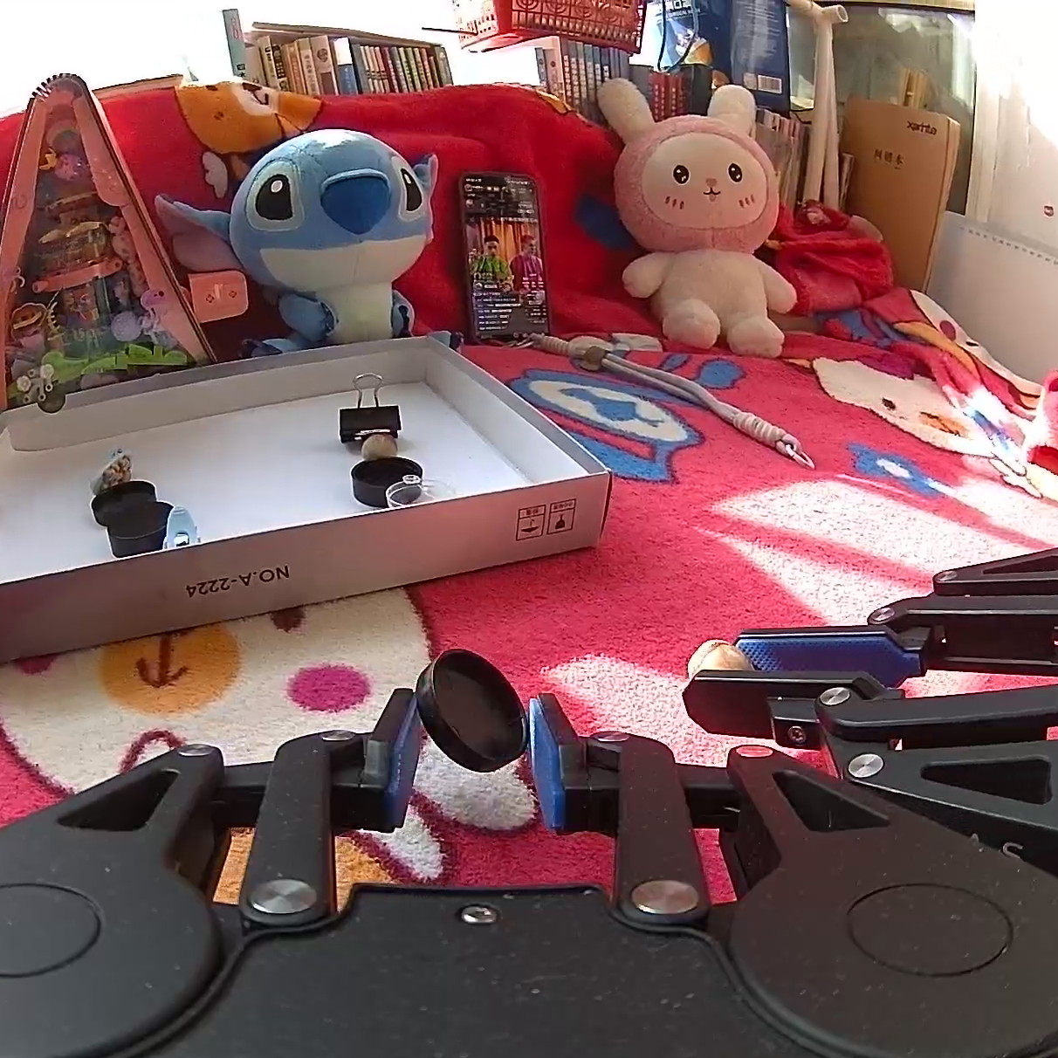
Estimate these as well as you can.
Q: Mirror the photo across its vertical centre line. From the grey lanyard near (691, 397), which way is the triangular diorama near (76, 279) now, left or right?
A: Right.
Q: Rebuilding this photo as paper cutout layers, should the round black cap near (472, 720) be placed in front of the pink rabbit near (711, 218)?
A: Yes.
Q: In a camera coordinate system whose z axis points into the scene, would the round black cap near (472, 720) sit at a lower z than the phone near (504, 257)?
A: Yes.
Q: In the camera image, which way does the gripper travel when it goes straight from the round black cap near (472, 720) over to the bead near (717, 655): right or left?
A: Right.
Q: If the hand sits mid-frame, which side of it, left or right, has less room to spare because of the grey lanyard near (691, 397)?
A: Right.
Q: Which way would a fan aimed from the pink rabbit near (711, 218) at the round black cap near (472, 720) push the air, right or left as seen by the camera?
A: Left.
